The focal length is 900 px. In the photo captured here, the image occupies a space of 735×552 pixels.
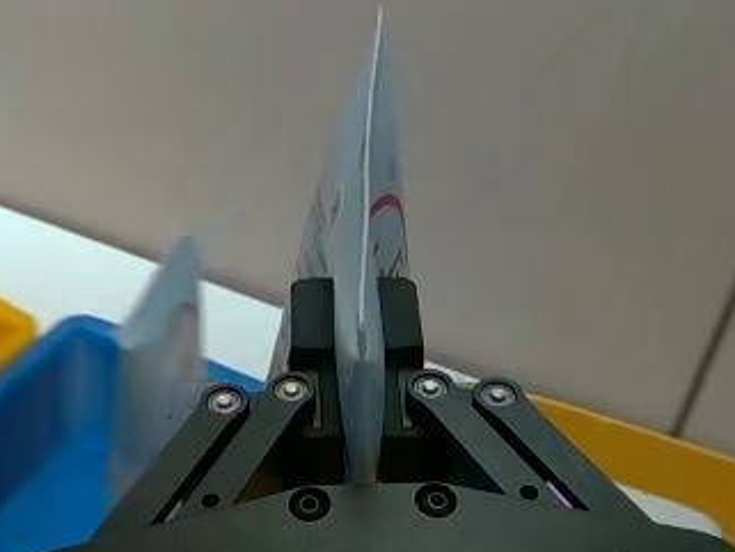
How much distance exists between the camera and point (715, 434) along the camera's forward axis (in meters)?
0.448

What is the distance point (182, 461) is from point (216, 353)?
0.386 metres

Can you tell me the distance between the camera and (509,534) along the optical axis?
11.6 cm

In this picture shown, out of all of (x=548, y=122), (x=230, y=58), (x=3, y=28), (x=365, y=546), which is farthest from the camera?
(x=3, y=28)

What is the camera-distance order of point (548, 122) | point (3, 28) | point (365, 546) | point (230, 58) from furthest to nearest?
point (3, 28)
point (230, 58)
point (548, 122)
point (365, 546)

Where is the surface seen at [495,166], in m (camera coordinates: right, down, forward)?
(0.061, -0.053, 0.428)

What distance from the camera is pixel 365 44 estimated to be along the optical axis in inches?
16.76

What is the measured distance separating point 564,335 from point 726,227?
0.097 metres

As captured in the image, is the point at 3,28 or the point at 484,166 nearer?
the point at 484,166

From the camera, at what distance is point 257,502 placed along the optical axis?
0.396 feet

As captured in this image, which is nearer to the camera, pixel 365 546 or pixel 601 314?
pixel 365 546

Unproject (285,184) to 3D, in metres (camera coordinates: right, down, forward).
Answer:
(-0.046, -0.051, 0.493)

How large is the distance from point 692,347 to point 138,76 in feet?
1.061

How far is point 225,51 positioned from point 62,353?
174 mm

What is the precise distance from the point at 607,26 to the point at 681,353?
0.523 feet

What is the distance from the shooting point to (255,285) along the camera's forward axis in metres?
0.545

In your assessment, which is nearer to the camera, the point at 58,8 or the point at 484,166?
the point at 484,166

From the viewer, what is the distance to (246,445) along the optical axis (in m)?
0.143

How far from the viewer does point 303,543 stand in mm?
115

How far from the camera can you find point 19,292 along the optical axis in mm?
553

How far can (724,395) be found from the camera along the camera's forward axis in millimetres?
435

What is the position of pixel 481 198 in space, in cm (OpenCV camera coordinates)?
(5.5, -3.9, 44.1)

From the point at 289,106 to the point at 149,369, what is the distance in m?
0.216
